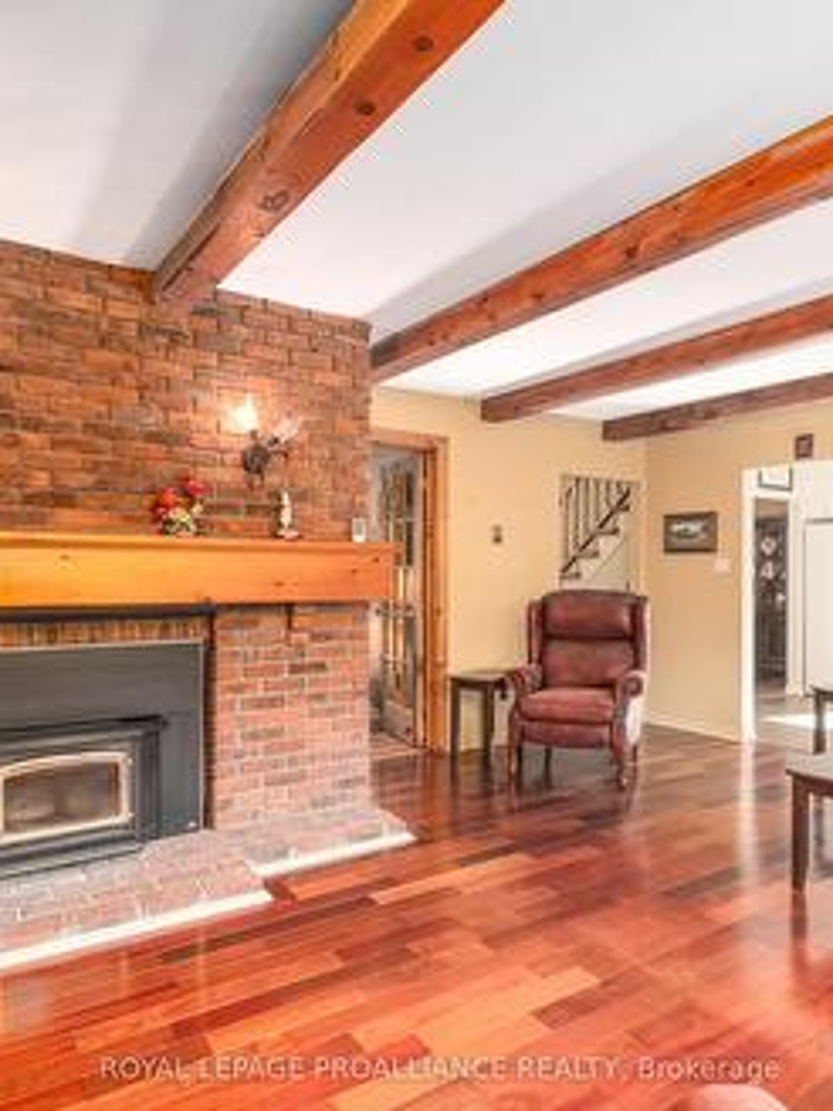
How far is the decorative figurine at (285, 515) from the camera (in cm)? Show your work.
Edge pixels: (280, 491), (288, 540)
Real size ≈ 22.9 cm
Size in pixels = √((288 − 280)² + (540 − 491)²) = 50 px
Focal length ≈ 760 px
Distance = focal length × real size / size in pixels = 760 × 22.9 / 50 = 348.1 cm
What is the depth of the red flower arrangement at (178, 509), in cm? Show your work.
Edge pixels: (184, 475), (184, 536)
Real size ≈ 25.4 cm
Size in pixels = 536 − 475 = 61 px
Distance = focal length × real size / size in pixels = 760 × 25.4 / 61 = 316.5 cm
